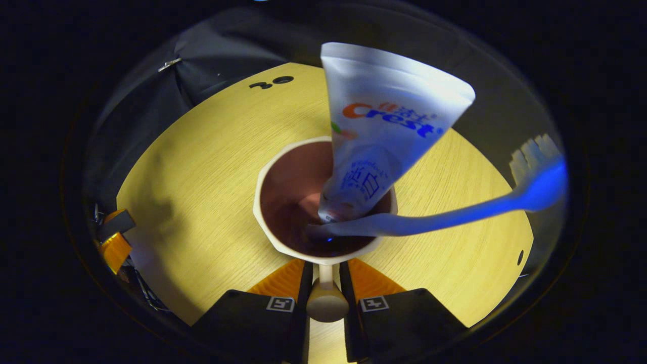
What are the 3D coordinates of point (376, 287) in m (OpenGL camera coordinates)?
(0.033, -0.072, -0.080)

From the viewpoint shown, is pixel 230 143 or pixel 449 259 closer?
pixel 449 259

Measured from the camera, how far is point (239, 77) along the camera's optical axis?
1.484 feet

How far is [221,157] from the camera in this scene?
22.7 cm

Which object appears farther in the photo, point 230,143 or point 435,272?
point 230,143

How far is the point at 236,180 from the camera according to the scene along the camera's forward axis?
0.685 feet

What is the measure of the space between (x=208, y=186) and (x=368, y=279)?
0.25 metres

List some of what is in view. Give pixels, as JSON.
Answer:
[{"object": "cup", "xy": [282, 202]}]

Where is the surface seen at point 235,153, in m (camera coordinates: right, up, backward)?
(-0.139, 0.060, -0.229)

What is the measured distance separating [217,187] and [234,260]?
12.0 centimetres

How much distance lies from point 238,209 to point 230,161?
0.09m

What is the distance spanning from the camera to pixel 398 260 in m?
0.16

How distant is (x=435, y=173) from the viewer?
20.4 centimetres

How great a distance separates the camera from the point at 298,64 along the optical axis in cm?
36.8

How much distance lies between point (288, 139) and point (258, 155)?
0.172 feet

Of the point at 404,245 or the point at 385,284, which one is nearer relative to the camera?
the point at 385,284

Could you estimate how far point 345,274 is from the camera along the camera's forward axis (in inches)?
3.99

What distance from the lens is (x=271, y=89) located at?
1.003 ft
